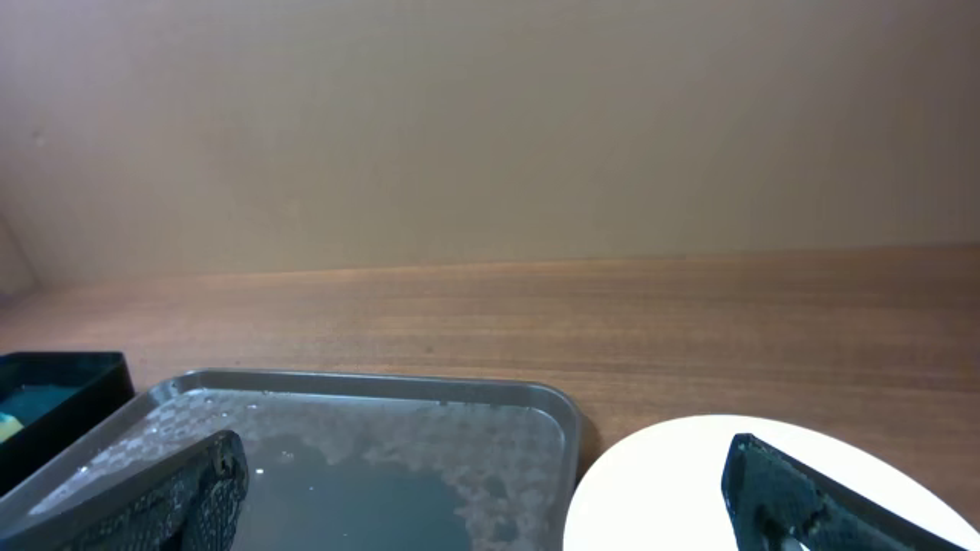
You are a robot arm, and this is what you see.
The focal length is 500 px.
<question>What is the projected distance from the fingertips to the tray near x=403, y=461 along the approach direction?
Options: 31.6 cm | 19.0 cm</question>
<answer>19.0 cm</answer>
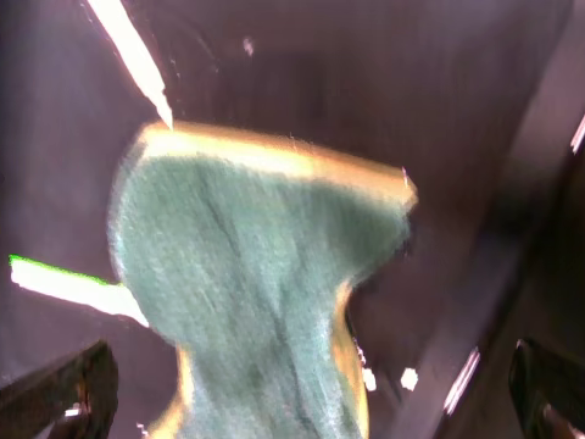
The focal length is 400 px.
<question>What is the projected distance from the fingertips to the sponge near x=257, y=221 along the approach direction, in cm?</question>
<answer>0.9 cm.</answer>
